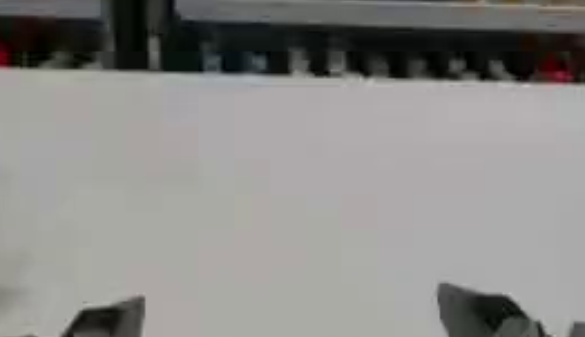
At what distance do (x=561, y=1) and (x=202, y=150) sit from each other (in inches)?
33.09

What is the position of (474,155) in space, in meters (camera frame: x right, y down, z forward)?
(0.130, -0.010, 0.530)

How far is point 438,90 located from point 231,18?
56.6 cm

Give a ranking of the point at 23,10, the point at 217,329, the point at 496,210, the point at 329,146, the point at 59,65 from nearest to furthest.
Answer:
the point at 217,329
the point at 496,210
the point at 329,146
the point at 23,10
the point at 59,65

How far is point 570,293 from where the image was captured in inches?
15.24

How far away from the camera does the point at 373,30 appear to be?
134.9 cm

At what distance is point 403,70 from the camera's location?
130.9cm

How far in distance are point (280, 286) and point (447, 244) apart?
0.105 metres

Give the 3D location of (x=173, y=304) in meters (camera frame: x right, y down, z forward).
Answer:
(-0.058, 0.066, 0.362)

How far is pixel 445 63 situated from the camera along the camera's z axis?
1.332 m

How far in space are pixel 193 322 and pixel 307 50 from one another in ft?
3.312

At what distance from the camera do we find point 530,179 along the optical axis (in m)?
0.499

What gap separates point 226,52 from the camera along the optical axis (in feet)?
4.353

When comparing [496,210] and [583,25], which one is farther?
[583,25]

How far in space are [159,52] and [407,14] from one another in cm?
38.1

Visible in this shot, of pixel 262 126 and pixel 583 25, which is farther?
pixel 583 25

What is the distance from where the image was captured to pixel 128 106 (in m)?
0.571

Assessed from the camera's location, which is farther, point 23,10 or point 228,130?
point 23,10

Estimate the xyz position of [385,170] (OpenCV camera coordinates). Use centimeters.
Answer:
(6.2, 0.1, 50.1)

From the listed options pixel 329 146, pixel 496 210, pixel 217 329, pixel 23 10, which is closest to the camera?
pixel 217 329

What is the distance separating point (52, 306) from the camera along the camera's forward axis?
13.97 inches

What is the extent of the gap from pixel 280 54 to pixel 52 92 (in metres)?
0.763

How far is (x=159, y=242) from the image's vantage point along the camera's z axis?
40.9cm
